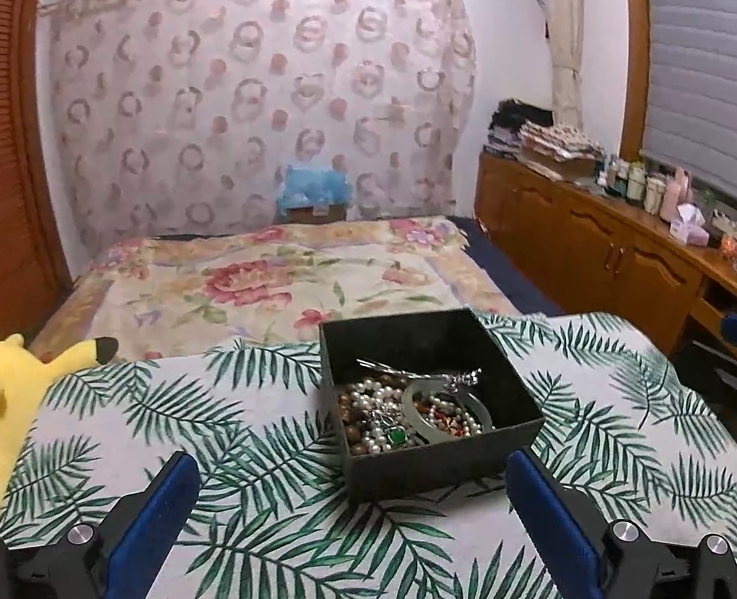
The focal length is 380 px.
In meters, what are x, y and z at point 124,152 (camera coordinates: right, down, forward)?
(-1.264, -0.824, 1.609)

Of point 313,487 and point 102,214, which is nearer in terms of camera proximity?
point 313,487

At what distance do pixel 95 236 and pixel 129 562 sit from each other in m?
2.33

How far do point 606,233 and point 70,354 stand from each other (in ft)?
5.61

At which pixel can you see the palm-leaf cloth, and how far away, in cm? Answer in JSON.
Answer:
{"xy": [292, 542], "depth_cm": 19.2}

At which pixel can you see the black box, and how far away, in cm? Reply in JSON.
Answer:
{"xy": [452, 462], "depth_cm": 21.2}

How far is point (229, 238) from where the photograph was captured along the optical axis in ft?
4.39

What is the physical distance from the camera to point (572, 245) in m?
1.49

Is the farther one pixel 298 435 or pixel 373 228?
pixel 373 228

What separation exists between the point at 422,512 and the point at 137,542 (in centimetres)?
19.6

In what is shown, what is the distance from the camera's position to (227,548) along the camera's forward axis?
0.18 m

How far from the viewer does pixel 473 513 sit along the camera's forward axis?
0.21m

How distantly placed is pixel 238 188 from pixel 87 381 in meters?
1.80

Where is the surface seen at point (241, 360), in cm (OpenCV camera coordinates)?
(-11.7, 5.5, 33.3)

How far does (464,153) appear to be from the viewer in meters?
2.13

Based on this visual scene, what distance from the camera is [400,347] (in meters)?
0.31

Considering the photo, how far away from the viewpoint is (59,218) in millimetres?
1637

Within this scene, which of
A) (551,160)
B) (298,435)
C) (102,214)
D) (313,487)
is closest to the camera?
(313,487)

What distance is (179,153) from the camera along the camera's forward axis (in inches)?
67.60
